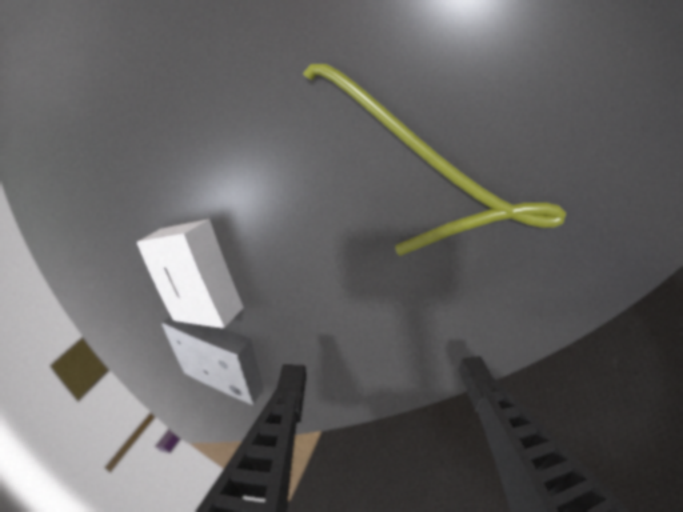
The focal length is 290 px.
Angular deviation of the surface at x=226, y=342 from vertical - 1 deg
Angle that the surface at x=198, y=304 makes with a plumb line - 90 deg
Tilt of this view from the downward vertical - 33 deg
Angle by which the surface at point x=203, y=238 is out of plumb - 0 deg
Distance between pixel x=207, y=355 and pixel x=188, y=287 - 7cm
